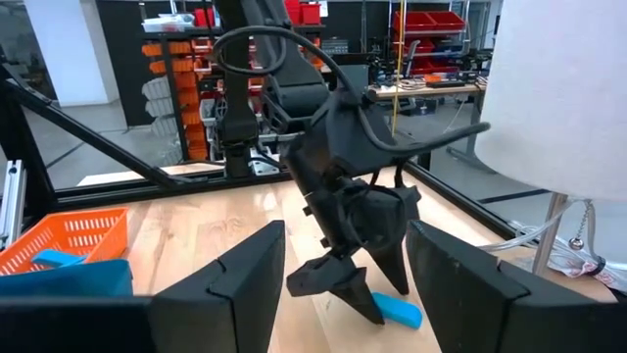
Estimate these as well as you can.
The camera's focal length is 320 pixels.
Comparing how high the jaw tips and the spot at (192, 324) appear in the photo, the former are higher.
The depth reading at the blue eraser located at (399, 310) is 13.3 in.
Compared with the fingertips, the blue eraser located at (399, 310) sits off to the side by 3.1 in to the right.
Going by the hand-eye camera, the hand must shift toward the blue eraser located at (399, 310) down.
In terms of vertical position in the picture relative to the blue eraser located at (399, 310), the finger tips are further up.
